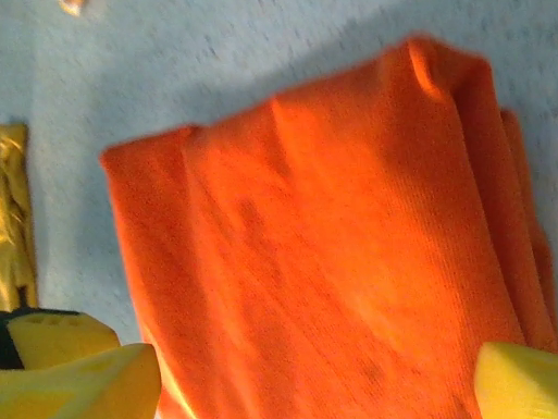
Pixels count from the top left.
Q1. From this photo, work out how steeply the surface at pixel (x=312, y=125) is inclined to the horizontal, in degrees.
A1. 24

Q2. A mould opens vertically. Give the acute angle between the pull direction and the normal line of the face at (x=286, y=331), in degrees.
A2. 1

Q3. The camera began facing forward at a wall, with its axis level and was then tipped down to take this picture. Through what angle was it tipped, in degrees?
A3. 48

